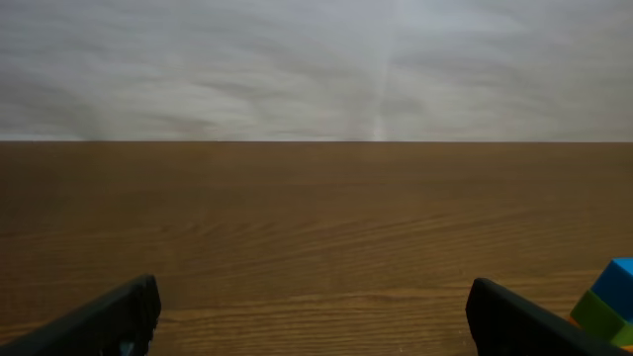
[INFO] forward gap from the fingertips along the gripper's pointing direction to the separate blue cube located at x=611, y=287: 12.1 centimeters
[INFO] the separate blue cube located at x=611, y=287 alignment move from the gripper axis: Right: 21.9 centimeters, down: 10.5 centimeters
